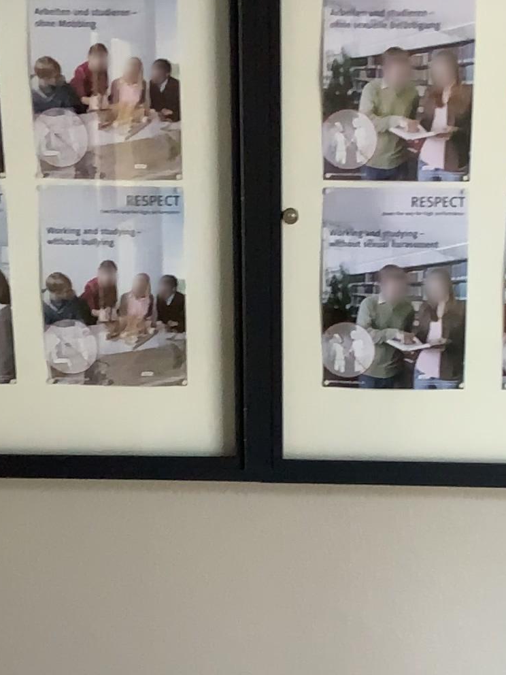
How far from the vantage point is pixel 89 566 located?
2418 mm

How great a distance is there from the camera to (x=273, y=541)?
92.8 inches

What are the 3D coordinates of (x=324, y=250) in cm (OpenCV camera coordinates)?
(15, -18, 221)

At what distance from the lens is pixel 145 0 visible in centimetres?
216

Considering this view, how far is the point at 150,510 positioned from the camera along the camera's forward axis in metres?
2.38

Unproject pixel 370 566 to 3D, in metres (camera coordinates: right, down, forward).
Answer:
(0.25, 0.50, 2.34)

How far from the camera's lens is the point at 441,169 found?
7.05 ft

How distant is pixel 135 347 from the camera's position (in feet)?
7.55

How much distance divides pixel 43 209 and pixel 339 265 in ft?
2.03

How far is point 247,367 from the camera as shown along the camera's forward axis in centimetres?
227

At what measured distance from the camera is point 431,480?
7.49 ft

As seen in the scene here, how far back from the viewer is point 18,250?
2.29 metres

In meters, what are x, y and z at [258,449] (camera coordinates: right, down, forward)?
(0.01, 0.24, 2.31)
